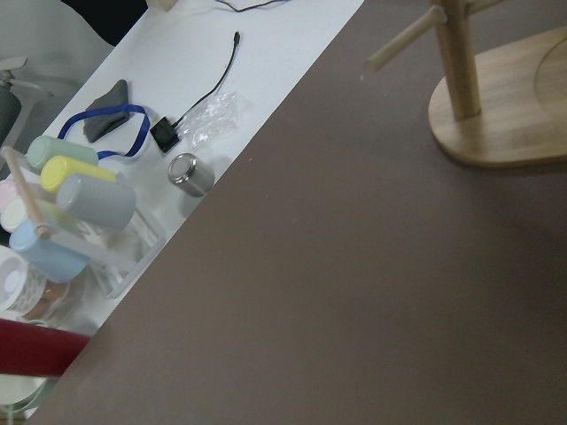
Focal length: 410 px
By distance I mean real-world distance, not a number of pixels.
### Calculate the distance from the point at [260, 243] to the point at [513, 181]. A rough figure will do.
25 cm

### whats closer to the camera the point at [50, 334] or the point at [513, 181]
the point at [513, 181]

### Need depth of the point at [413, 17] from the camera. A rough figure will do.
48 cm

### distance camera the point at [227, 388]
A rough figure will do.
39 cm

### If I drew a straight line from the point at [303, 250] to the point at [227, 388], how long would it be? A rough figure will do.
15 cm

### Depth estimate for the point at [260, 243], please. A rough figure will do.
44 cm

